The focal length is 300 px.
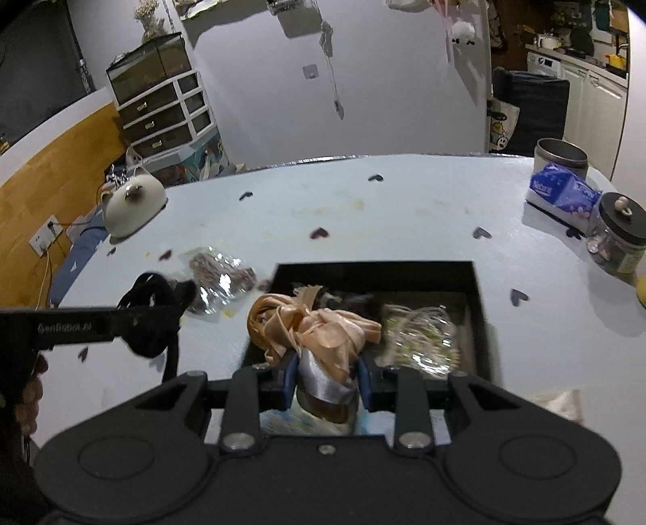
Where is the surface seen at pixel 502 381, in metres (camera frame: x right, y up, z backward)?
(0.164, -0.095, -0.240)

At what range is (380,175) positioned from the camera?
0.525 metres

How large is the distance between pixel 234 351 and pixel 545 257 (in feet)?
1.350

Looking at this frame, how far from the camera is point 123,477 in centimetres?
3.7

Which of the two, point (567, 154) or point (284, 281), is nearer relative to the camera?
point (284, 281)

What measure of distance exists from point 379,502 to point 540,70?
3.080 metres

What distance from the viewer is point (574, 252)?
315 mm

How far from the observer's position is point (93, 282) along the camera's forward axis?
49.8 centimetres

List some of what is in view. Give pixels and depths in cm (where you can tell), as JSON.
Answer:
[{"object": "pale blue table", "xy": [404, 213], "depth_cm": 43.6}, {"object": "grey tin", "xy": [559, 157], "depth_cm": 37.2}, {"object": "white round toy", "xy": [133, 202], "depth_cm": 56.0}, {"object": "blue tissue pack", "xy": [565, 194], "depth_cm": 33.0}, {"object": "black box", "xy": [463, 277], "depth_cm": 27.1}, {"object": "black lid", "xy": [621, 217]}]

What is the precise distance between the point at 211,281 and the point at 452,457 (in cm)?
39.4

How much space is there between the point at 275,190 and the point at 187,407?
1.781 feet

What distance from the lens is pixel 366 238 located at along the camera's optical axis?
1.351ft

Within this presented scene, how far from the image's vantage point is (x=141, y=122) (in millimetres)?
918

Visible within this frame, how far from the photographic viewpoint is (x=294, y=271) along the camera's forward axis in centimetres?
30.9

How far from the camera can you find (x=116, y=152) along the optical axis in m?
1.130

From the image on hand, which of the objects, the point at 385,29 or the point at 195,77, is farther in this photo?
the point at 195,77

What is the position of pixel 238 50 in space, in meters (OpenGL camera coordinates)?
(-0.359, 0.905, -0.884)

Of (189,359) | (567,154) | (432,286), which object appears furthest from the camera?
(567,154)
